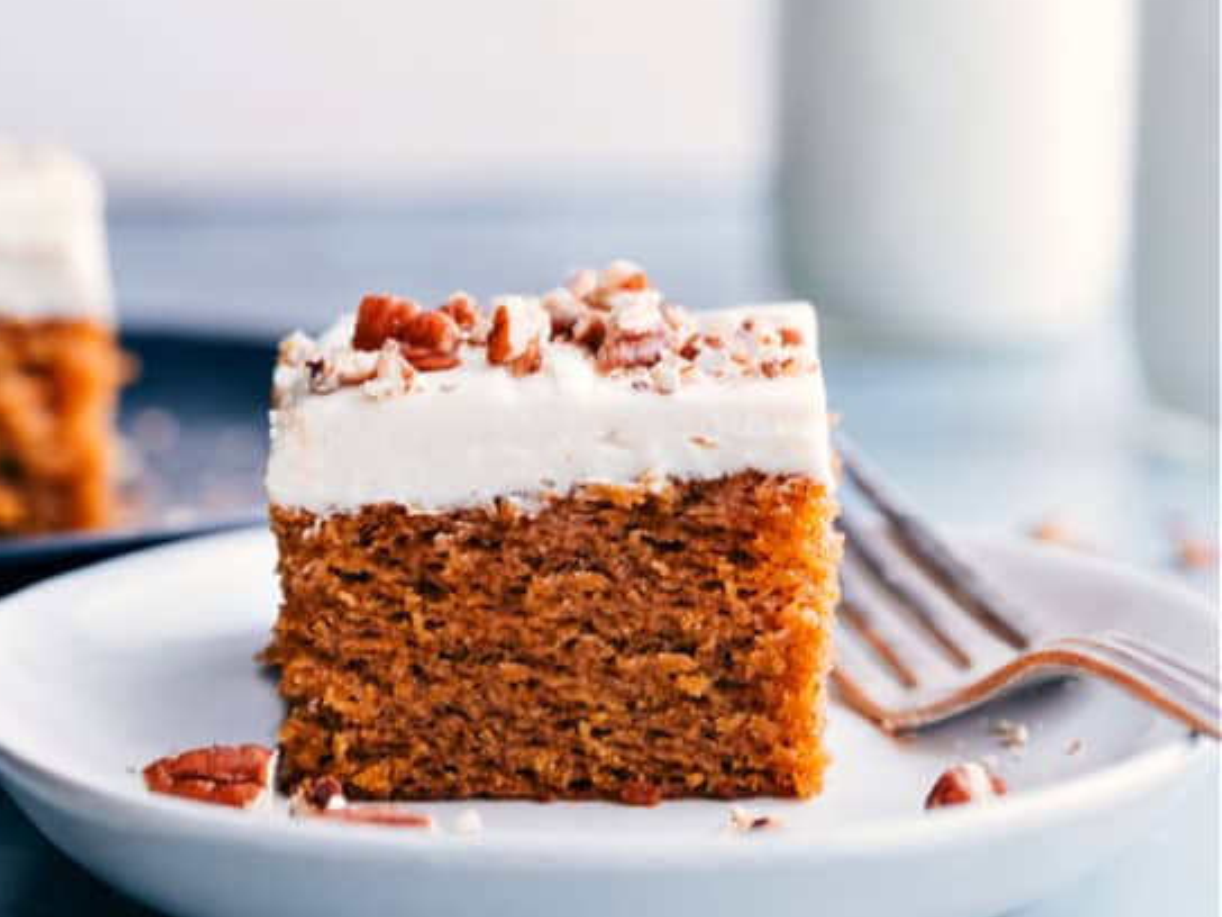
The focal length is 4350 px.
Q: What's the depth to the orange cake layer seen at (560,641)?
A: 0.473 m.
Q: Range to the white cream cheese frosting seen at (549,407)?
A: 0.466 m.
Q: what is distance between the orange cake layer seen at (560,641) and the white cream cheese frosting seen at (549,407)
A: 0.026 m.
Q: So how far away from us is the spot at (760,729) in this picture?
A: 0.471 m.
